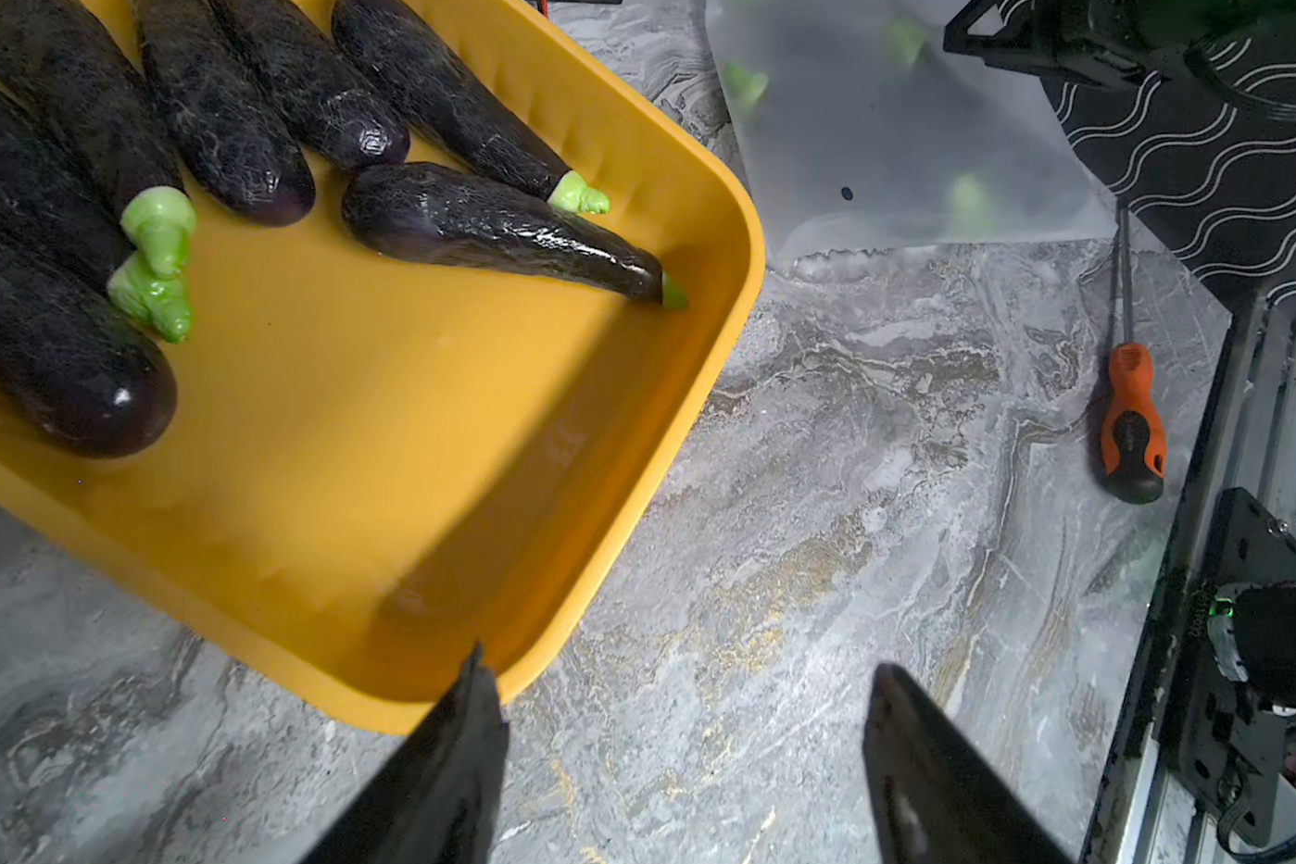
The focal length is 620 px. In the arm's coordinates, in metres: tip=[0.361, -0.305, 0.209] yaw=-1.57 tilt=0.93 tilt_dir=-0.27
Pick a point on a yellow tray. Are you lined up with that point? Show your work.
Yellow tray: at (389, 491)
Going straight down, the gripper lands at: (536, 666)
Offset right in the picture ~ -0.068 m
Offset up in the picture ~ 0.065 m
Picture right, in the arm's axes = (cos(yaw), sin(yaw)) = (cos(-1.57), sin(-1.57)) = (0.001, -1.000)
Picture up, in the arm's axes = (-sin(yaw), cos(yaw)) = (1.000, 0.001)
Move = offset right * picture right + offset up * picture up = -0.068 * (0.001, -1.000) + 0.065 * (1.000, 0.001) = (0.065, 0.068) m
Goal = tip + move = (0.361, -0.305) + (0.065, 0.068) = (0.426, -0.237) m
Length of the move = sqrt(0.065**2 + 0.068**2) = 0.094 m
Lined up (within 0.02 m)? 0.094 >= 0.02, so no
